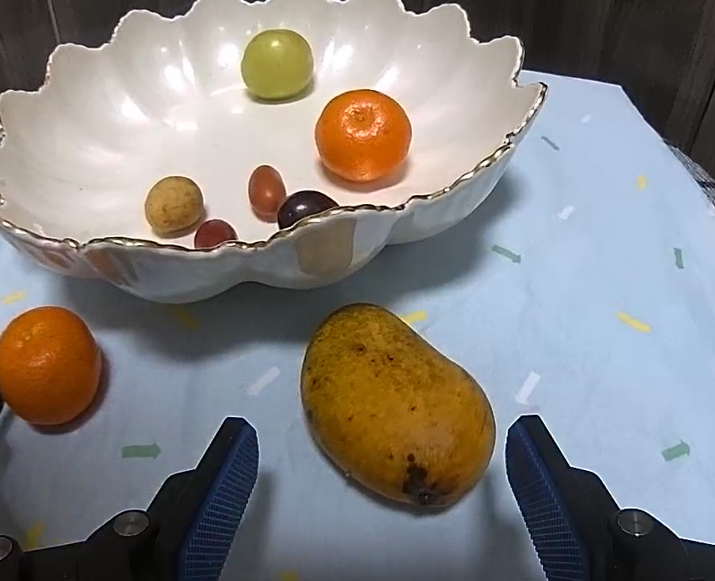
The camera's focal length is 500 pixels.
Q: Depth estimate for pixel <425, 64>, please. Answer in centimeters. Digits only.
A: 28.2
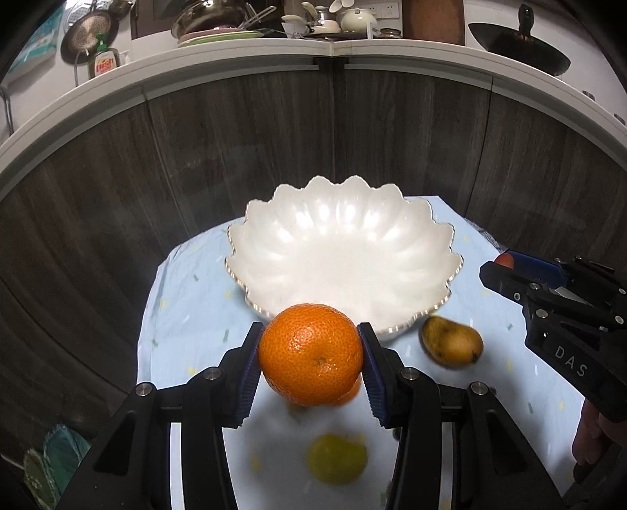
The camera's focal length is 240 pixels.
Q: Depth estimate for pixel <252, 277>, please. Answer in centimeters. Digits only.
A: 26.9
